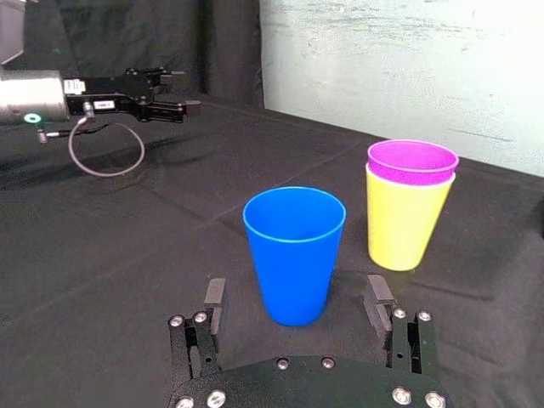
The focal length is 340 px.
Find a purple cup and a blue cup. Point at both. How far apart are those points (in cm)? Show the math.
Purple cup: at (416, 157), depth ≈ 27.1 cm
Blue cup: at (293, 223), depth ≈ 24.5 cm
Offset across the image ≈ 11.4 cm
Depth offset = 27.1 - 24.5 = 2.6 cm
Distance = √(offset across the image² + depth offset²) = √(11.4² + 2.6²) = 11.7 cm
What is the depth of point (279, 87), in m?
1.045
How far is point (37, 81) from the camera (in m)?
0.356
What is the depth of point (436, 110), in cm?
72.3
